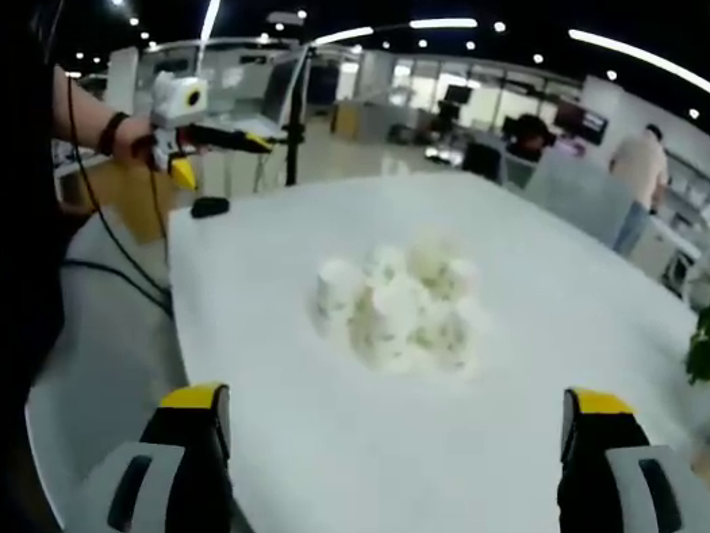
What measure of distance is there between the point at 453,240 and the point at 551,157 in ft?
2.433

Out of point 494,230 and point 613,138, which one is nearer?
point 494,230

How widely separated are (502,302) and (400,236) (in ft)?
0.826

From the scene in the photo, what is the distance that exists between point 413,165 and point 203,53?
181.17 inches

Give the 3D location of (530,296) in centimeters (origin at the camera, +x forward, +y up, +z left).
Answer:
(46.2, -5.8, -32.5)

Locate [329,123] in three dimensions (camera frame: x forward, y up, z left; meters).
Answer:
(5.271, 2.851, 0.585)

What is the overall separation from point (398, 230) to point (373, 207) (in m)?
0.126

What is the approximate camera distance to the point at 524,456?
0.715 feet

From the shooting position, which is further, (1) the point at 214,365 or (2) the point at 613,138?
(2) the point at 613,138

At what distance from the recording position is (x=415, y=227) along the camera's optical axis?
639 millimetres

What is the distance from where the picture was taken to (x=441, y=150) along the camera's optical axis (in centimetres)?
471.9

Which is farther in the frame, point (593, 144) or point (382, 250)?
point (593, 144)

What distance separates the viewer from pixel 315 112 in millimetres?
5217

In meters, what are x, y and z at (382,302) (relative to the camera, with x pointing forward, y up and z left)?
(0.293, -0.037, -0.028)

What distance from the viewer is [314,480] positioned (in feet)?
0.666

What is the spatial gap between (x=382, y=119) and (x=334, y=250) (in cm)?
501.6

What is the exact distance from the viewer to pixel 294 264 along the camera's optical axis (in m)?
0.475

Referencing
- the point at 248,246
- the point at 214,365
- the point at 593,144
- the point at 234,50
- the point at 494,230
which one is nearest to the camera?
the point at 214,365

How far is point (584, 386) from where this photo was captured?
0.948 feet

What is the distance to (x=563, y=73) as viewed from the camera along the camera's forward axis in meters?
3.200

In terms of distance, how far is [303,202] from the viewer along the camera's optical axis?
2.266 ft

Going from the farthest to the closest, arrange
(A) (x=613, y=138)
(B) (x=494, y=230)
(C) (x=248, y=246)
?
(A) (x=613, y=138)
(B) (x=494, y=230)
(C) (x=248, y=246)

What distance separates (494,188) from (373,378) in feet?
3.412
